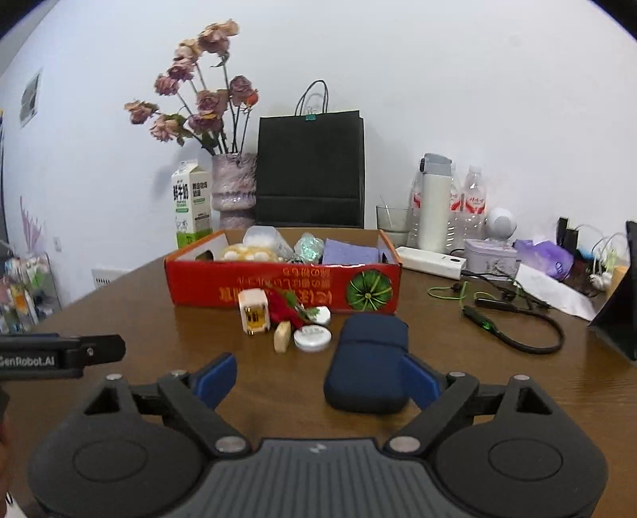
From this vantage point, how far off is point (413, 187), in m?
0.678
From this vantage point, how far off is point (373, 60), in m?
0.586
From this vantage point, how far off is point (468, 265), in m?
0.530
From this vantage point, how far off is point (366, 106), in m?
0.643
From this vantage point, how far off is point (304, 108), in m?
0.678
From this vantage point, how far off is point (499, 220), in m?
0.602
